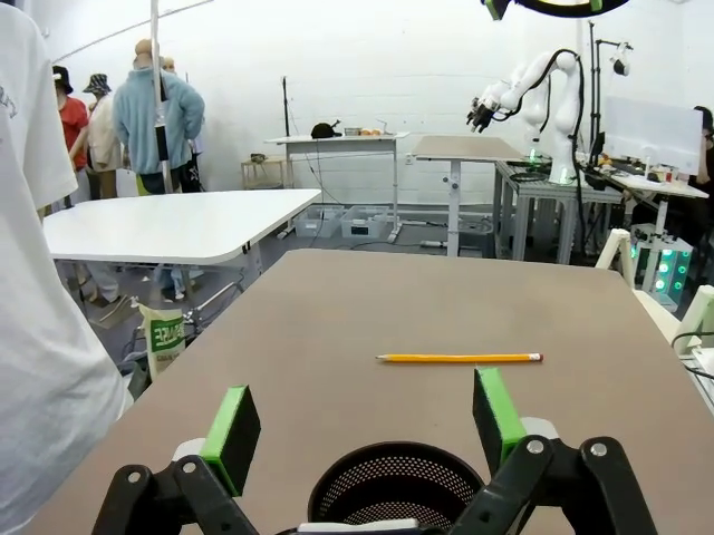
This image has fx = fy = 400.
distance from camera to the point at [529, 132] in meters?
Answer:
2.64 m
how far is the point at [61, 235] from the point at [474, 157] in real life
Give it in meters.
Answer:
1.87 m
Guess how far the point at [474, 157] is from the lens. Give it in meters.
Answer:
1.99 m
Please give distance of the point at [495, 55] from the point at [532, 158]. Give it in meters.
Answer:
1.57 m
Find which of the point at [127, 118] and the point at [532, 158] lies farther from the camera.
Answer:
the point at [532, 158]
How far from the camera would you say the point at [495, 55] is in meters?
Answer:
3.36 m
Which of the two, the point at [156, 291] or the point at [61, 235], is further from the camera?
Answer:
the point at [156, 291]
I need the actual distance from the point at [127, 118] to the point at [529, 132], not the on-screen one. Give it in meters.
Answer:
2.75 m
